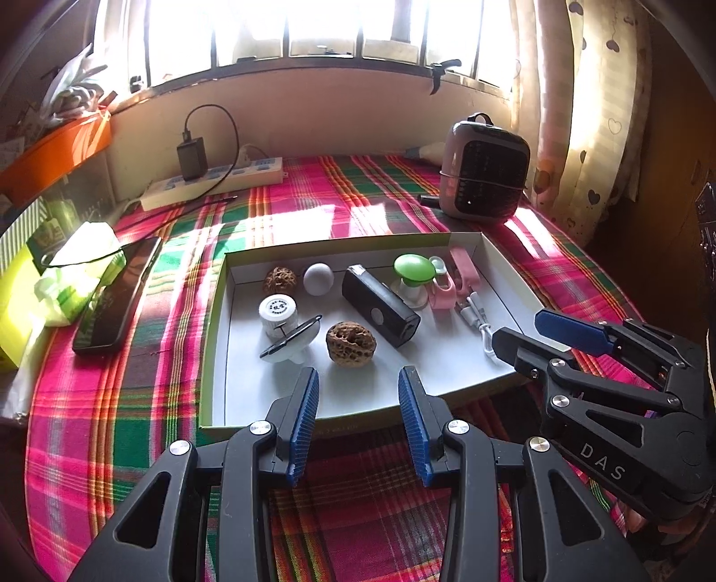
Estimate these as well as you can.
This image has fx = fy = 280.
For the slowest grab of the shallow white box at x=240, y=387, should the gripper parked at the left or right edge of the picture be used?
Right.
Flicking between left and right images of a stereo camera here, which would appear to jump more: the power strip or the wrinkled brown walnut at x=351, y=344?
The wrinkled brown walnut.
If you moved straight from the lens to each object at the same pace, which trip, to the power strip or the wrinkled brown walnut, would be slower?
The power strip.
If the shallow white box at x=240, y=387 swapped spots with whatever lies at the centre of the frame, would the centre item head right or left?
Left.
